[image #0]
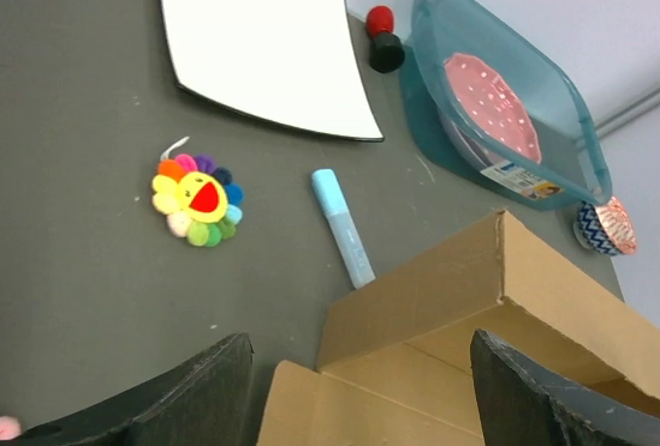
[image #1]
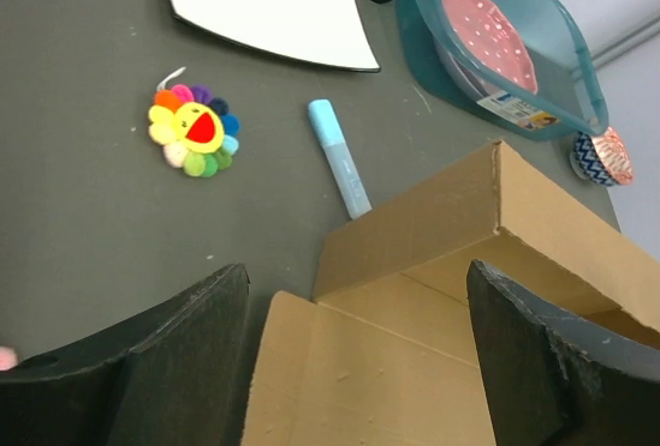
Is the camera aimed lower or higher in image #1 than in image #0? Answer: lower
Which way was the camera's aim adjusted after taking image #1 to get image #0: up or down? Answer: up
